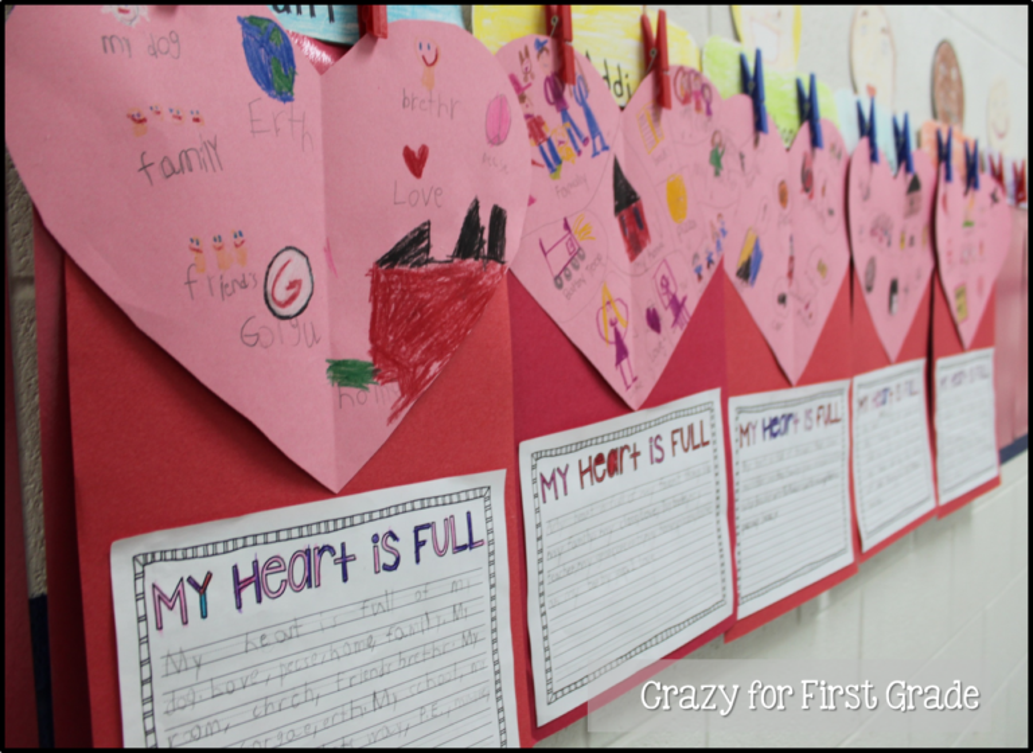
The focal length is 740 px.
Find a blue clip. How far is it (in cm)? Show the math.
Pixel: (755, 90)
Endpoints: (744, 53), (763, 132)
Size in pixels = sqrt((763 - 744)**2 + (132 - 53)**2) = 81 px
Real size ~ 6.9 cm
Depth = focal length * real size / size in pixels = 740 * 6.9 / 81 = 63.0 cm
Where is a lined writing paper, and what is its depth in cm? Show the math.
Pixel: (322, 624)
Endpoints: (120, 648), (507, 604)
Size in pixels = sqrt((507 - 120)**2 + (648 - 604)**2) = 389 px
Real size ~ 21.1 cm
Depth = focal length * real size / size in pixels = 740 * 21.1 / 389 = 40.1 cm
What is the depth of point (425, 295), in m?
0.43
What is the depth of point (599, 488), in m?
0.53
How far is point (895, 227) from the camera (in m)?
0.81
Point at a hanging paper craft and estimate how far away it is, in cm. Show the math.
Pixel: (619, 211)
Endpoints: (584, 58), (646, 397)
Size in pixels = sqrt((646 - 584)**2 + (397 - 58)**2) = 345 px
Real size ~ 24.6 cm
Depth = focal length * real size / size in pixels = 740 * 24.6 / 345 = 52.8 cm
